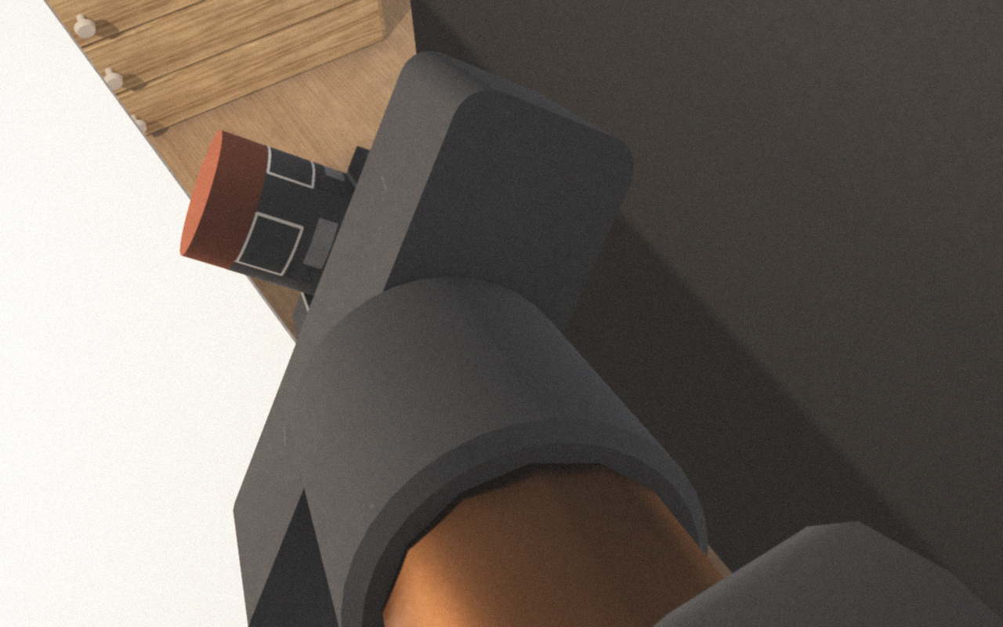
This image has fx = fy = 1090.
- How far off is the point at (573,574) from whoever took this picture? Give it in meters. Just the number.
= 0.152
- Now determine: the point at (19,281) or the point at (475,615), which is farther from the camera?
= point at (19,281)
- Depth of the point at (542,509) from the viewer? Give it in meters. Just the number.
= 0.167
- Is the point at (52,325) at less than 0.3 metres from the camera? Answer yes or no.
= No
